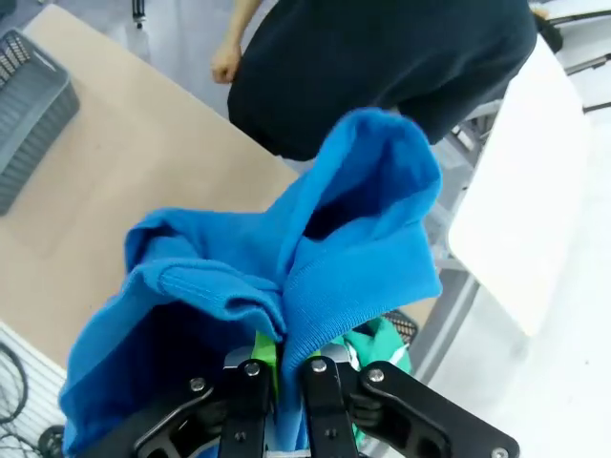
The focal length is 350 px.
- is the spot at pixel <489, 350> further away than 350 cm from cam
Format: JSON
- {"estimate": false}
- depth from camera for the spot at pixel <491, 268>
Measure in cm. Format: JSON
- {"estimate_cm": 91.1}
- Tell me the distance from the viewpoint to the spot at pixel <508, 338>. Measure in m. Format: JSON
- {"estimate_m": 1.581}
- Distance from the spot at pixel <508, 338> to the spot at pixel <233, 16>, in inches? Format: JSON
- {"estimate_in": 73.0}
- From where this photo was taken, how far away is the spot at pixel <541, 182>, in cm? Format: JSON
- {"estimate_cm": 101.9}
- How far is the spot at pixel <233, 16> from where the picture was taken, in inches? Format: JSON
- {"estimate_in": 24.2}
